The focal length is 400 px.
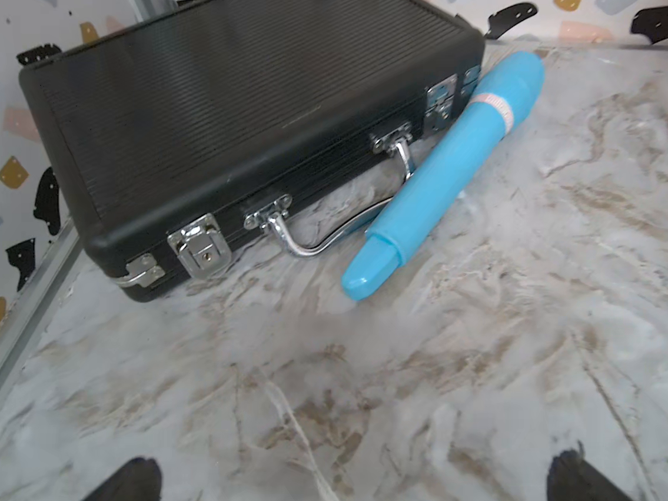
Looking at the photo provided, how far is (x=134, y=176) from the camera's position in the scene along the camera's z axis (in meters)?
0.23

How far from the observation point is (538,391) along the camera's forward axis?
210mm

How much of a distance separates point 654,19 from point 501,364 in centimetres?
38.8

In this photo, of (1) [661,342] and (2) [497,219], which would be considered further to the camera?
(2) [497,219]

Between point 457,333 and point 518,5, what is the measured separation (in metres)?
0.34

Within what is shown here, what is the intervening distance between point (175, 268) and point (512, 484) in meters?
0.21

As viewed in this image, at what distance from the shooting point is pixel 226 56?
29.5 cm

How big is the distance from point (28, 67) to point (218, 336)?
0.24 meters

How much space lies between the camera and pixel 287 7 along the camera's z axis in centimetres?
32.5

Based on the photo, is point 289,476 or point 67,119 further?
point 67,119

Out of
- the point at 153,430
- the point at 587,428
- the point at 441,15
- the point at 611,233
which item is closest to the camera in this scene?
the point at 587,428

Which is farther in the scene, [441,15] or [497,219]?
[441,15]

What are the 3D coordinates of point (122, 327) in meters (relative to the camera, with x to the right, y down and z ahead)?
(-0.131, 0.045, 0.255)

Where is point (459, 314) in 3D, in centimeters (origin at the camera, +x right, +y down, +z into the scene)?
(7.7, 3.7, 23.8)

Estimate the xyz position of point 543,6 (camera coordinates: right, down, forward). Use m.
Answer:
(0.212, -0.230, 0.388)

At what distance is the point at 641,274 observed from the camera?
0.24 m

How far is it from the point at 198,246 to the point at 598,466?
237 millimetres

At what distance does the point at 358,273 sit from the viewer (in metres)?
0.23

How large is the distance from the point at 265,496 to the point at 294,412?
3.9 cm

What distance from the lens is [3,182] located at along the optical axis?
31.5 cm

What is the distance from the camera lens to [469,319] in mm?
235

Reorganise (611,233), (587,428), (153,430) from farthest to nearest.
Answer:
(611,233)
(153,430)
(587,428)

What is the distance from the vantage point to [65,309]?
0.27 metres
